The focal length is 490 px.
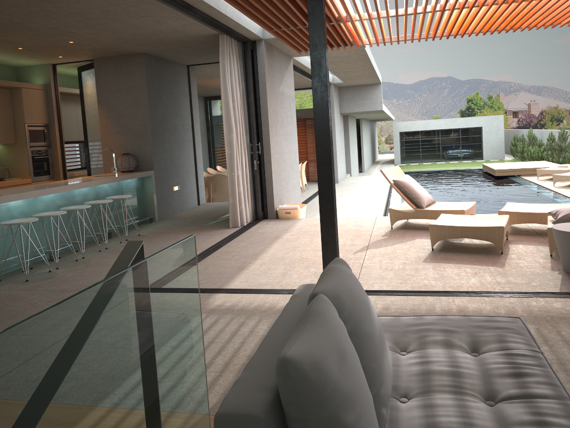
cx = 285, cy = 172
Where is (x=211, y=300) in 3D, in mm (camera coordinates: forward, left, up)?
(4214, 627, -1090)

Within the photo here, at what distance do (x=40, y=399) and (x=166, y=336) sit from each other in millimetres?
621

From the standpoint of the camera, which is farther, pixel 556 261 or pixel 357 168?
pixel 357 168

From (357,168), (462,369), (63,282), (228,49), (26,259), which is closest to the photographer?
(462,369)

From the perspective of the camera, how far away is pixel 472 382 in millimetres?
1835

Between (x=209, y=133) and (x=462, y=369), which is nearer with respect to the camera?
(x=462, y=369)

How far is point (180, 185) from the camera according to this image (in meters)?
9.69

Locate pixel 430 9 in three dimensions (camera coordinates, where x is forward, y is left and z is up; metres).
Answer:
(6.19, -1.83, 2.05)

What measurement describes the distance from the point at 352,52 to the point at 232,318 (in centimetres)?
735

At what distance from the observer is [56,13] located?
5.72 metres

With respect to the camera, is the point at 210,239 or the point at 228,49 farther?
the point at 228,49

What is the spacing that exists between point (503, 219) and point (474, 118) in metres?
27.7

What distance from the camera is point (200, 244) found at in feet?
21.4

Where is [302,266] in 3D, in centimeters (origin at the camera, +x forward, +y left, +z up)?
(519, -18, -98)

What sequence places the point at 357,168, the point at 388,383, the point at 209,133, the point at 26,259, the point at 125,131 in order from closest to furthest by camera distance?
1. the point at 388,383
2. the point at 26,259
3. the point at 125,131
4. the point at 209,133
5. the point at 357,168

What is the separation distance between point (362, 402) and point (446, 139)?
3239 centimetres

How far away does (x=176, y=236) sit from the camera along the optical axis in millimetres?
7172

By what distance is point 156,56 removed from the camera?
894 centimetres

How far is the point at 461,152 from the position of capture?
3166cm

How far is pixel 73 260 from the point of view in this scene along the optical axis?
19.9ft

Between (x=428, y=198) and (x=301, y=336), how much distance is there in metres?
5.94

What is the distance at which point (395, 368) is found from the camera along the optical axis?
2000 mm

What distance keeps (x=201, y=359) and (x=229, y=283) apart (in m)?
2.71
